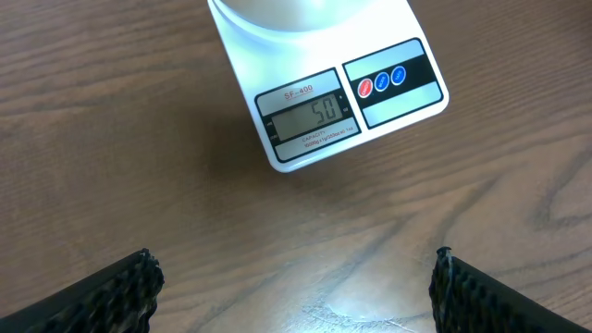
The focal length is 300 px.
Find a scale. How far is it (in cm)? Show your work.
Pixel: (388, 37)
Opposite edges: (241, 89), (416, 21)
Span in pixels = √((416 − 241)² + (89 − 21)²) = 188 px
Real span ≈ 15.2 cm
Depth = focal length × real span ÷ span in pixels = 300 × 15.2 ÷ 188 = 24.3 cm
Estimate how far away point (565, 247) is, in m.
0.234
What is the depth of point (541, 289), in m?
0.227
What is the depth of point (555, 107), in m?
0.254
